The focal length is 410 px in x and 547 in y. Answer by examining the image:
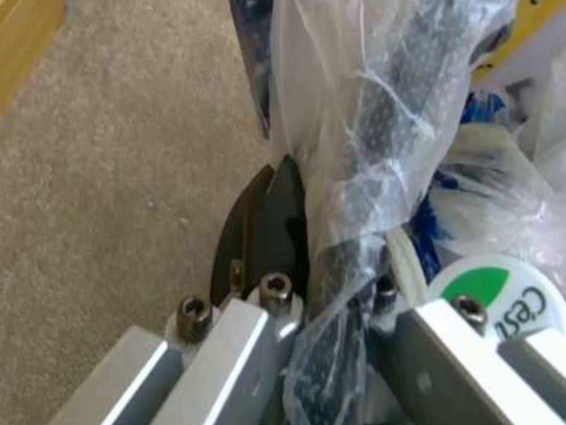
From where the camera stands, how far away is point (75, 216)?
1.193 ft

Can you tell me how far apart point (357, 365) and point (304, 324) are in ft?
0.050

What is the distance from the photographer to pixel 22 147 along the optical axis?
0.363m

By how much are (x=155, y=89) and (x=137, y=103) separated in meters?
0.024

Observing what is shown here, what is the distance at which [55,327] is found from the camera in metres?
0.333

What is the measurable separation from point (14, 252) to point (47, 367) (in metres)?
0.081

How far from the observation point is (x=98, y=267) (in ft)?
1.178

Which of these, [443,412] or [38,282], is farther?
[38,282]

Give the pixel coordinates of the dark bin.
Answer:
(256, 39)

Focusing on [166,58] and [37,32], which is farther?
[166,58]

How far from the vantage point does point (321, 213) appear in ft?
0.367

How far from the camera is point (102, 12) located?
439mm

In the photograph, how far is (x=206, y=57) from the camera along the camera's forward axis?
476mm

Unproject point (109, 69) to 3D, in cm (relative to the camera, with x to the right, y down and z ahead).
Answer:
(-18.7, -11.5, 42.1)

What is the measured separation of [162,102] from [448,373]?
0.404 metres

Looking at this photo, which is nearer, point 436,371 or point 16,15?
point 436,371

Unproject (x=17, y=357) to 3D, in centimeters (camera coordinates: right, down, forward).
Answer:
(-21.5, 8.8, 31.7)

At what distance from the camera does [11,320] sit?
0.322 m
